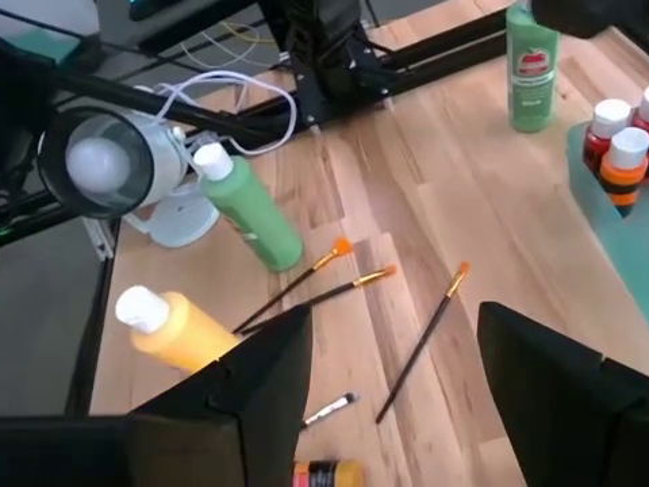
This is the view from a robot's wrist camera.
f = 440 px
Operator: Tearing strips off a print of this image starting at its bottom, which of the white cap located at (141, 306) or the green bottle located at (234, 190) is torn away first?
Robot: The white cap
Operator: For a grab at the centre of this view, which way should the robot correct to get the small mustard-yellow paint bottle located at (177, 333), right or left?
Robot: Left
